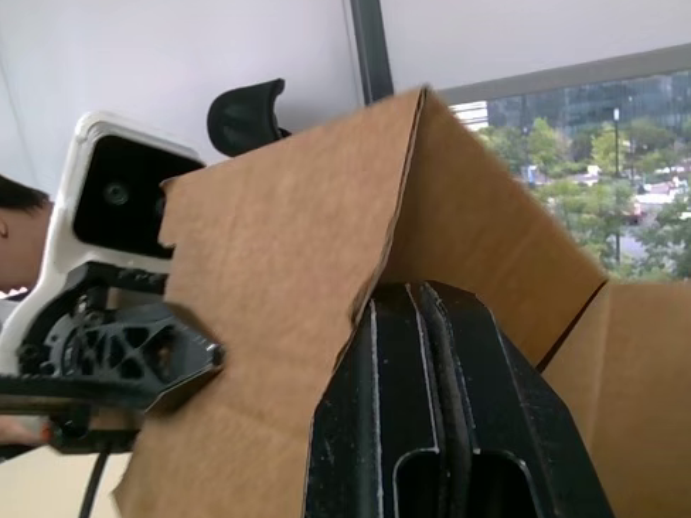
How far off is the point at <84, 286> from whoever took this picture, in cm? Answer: 18.3 cm.
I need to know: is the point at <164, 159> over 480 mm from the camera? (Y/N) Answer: N.
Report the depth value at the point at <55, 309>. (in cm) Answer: 18.6 cm.
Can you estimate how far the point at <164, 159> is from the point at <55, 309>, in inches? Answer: 2.5 in.
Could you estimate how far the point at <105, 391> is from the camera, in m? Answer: 0.147 m.
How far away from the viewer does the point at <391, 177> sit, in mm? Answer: 91 mm.
